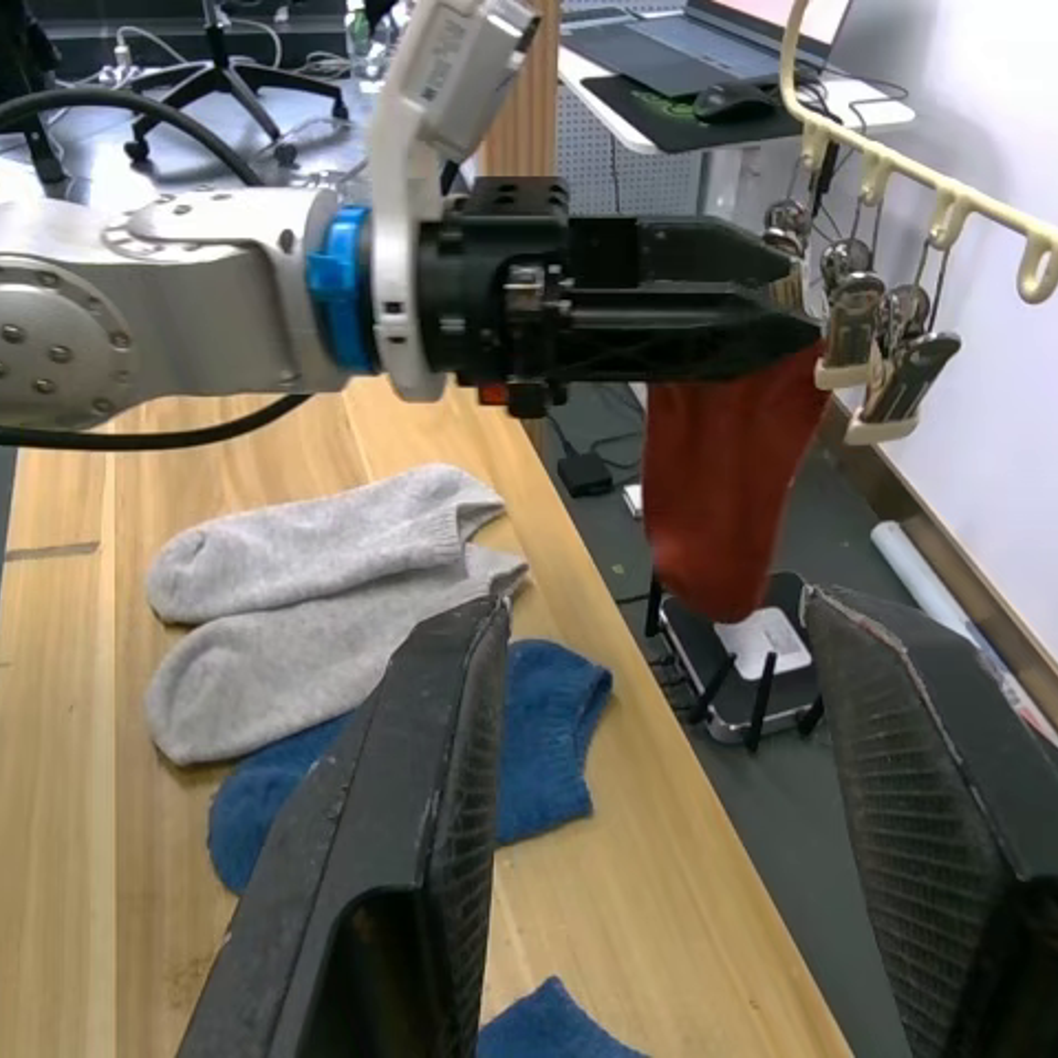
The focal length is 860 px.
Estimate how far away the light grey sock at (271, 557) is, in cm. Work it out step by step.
Real size ~ 18.9 cm
Opposite edges: (148, 589), (498, 499)
Size in pixels = sqrt((498 - 148)**2 + (589 - 499)**2) = 361 px
Distance from the camera = focal length * real size / size in pixels = 860 * 18.9 / 361 = 45.0 cm
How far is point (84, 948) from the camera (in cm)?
32.1
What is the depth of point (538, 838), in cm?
36.8
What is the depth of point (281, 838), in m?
0.065
